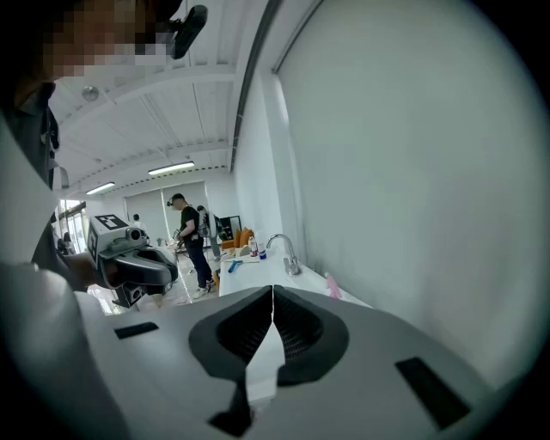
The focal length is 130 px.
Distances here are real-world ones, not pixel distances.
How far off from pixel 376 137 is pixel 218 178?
4495 mm

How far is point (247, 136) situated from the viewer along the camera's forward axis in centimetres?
157.9

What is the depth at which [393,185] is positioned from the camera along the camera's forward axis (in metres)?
0.387

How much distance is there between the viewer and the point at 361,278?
586mm

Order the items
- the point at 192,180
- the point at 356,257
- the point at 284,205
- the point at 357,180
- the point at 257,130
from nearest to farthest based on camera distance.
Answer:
the point at 357,180 → the point at 356,257 → the point at 284,205 → the point at 257,130 → the point at 192,180

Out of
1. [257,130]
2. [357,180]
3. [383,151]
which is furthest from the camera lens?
[257,130]

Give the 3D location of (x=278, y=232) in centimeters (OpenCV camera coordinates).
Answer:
(2.8, 9.2, 108.2)

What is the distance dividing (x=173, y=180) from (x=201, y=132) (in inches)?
99.35

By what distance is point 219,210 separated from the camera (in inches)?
165.46

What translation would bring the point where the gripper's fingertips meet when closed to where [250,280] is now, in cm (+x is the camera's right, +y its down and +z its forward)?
(-15.7, 33.4, 69.3)

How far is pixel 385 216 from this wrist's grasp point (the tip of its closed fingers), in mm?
571

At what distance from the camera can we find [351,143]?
515mm

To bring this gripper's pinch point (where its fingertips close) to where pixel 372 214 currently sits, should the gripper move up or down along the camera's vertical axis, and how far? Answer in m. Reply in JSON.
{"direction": "up", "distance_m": 0.084}

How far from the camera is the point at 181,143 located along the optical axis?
218.7 cm

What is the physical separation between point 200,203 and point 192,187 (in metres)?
0.591

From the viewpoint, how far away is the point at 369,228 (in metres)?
0.518

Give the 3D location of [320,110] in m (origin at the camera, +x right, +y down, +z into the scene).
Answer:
(0.271, -0.663, 0.612)

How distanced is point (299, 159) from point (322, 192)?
34.8cm

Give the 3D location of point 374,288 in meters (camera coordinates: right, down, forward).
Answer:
(0.489, 0.331, 0.511)

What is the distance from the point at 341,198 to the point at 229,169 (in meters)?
4.062

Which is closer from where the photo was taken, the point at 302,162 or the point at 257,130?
the point at 302,162

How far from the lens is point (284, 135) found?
945 mm

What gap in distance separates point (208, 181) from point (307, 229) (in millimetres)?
4102

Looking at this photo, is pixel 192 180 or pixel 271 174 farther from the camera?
pixel 192 180

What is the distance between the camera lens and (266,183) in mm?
1167

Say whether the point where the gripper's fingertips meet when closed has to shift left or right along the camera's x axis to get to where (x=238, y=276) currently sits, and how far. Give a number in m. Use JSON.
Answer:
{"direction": "left", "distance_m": 0.255}

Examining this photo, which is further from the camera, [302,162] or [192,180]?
[192,180]
